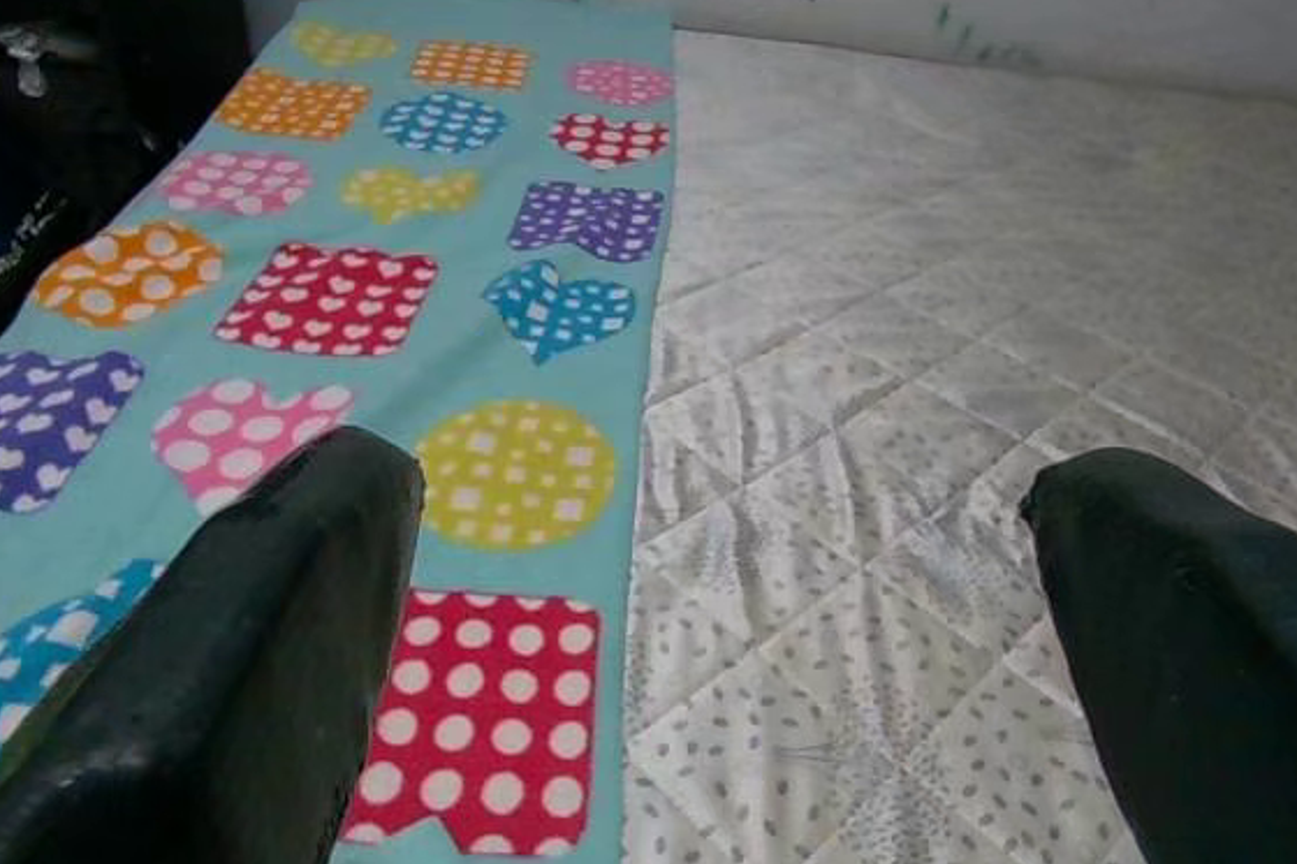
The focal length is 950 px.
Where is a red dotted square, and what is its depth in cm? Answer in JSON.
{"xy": [482, 726], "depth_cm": 47.9}
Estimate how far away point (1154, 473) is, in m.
0.090
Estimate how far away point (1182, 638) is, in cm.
7.6
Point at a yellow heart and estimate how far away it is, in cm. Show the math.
Position in the image: (390, 193)
Edge pixels: (343, 194), (475, 194)
Apparent span = 475 - 343 = 132 px
Actual span ≈ 11.9 cm
Depth = focal length * actual span / apparent span = 950 * 11.9 / 132 = 85.6 cm
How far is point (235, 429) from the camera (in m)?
0.620
